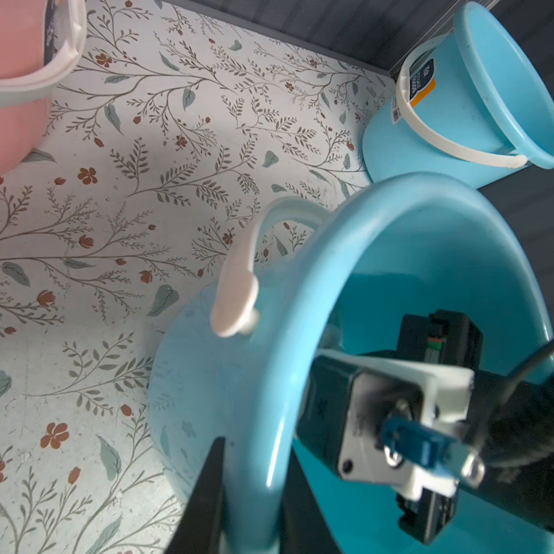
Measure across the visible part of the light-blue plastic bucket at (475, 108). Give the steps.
Physical size ≈ 18.9 cm
Opposite edges: (404, 64), (502, 177)
Apparent size = √((502 - 404)² + (177 - 64)²) = 150 px
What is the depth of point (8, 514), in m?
0.195
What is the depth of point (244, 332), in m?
0.087
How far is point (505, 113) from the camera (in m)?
0.318
